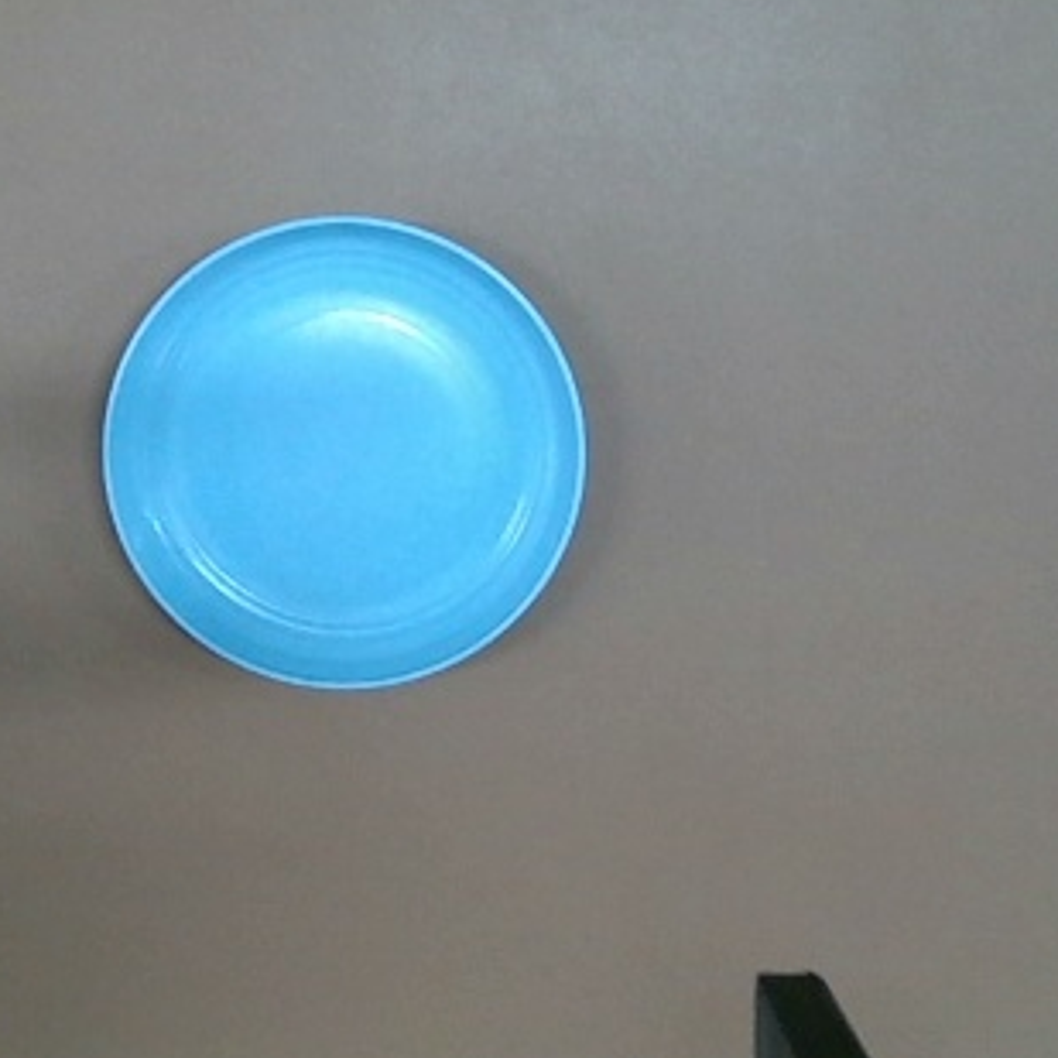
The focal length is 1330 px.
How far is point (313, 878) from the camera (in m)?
0.613
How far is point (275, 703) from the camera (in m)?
0.591
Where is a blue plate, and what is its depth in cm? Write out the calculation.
Location: (347, 453)
Edges: (132, 560), (561, 345)
Span in pixels = sqrt((561 - 132)^2 + (560 - 345)^2) = 480 px
True span ≈ 19.8 cm
Distance from the camera = focal length * true span / span in pixels = 1330 * 19.8 / 480 = 54.9 cm
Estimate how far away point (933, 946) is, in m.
0.636
